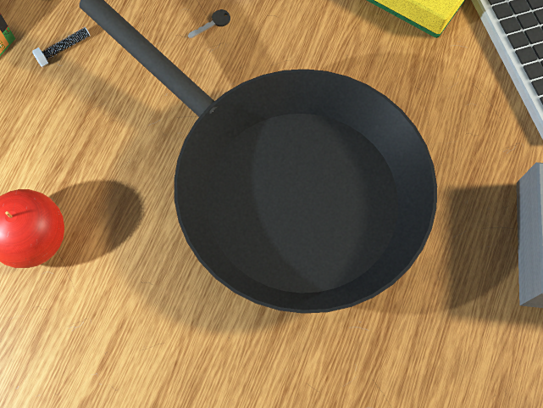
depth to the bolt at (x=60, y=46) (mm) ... 696
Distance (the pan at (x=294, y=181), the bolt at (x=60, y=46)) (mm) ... 290
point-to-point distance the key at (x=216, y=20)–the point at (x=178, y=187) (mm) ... 217
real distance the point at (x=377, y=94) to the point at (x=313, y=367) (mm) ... 263
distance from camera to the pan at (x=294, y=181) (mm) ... 655
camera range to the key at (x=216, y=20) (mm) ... 720
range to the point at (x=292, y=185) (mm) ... 654
